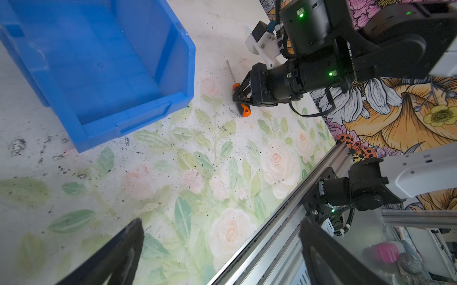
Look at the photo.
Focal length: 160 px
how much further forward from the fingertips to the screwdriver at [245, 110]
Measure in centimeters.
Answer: 29.0
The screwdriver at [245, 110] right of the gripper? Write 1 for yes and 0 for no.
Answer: 1
